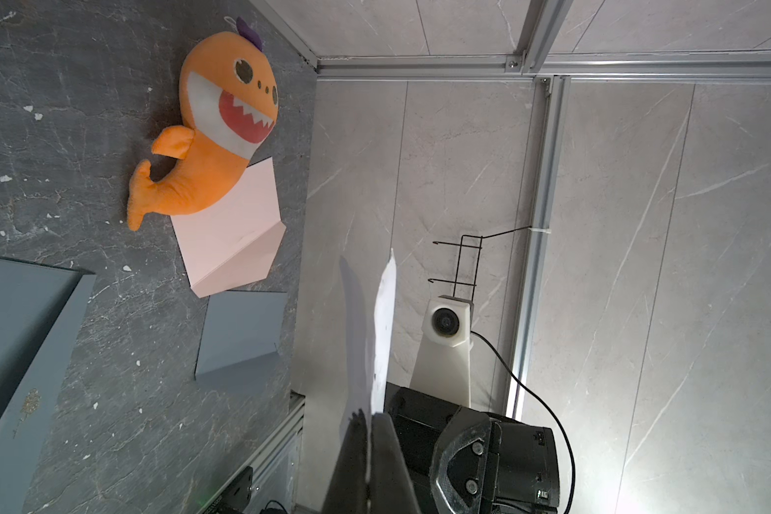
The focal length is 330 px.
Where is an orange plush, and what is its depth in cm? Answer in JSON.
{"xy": [227, 79], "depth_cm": 34.7}
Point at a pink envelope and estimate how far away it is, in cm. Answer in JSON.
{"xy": [230, 237], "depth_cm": 49.3}
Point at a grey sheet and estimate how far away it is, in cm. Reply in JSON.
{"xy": [237, 362], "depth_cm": 55.0}
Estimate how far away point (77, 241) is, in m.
0.300
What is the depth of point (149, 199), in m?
0.337
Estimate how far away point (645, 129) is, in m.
0.600
